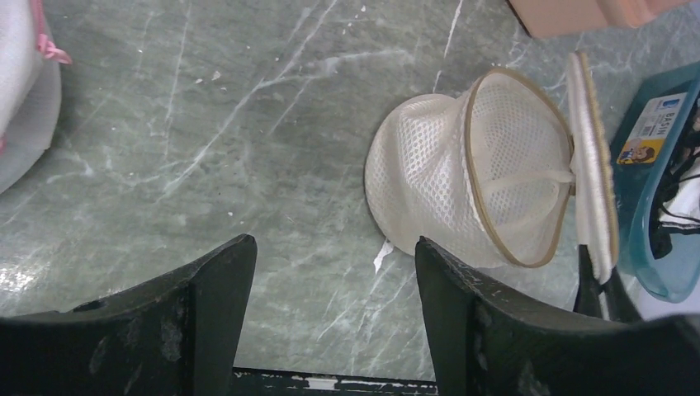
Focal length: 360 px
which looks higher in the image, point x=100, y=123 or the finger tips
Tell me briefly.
In the image, point x=100, y=123 appears higher than the finger tips.

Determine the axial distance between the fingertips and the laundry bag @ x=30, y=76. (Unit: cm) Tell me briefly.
Estimated 5.9 cm.

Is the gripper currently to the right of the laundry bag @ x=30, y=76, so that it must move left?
Yep.

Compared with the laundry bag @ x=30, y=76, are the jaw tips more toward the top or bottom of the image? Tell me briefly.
The jaw tips are closer to the bottom edge than the laundry bag @ x=30, y=76.

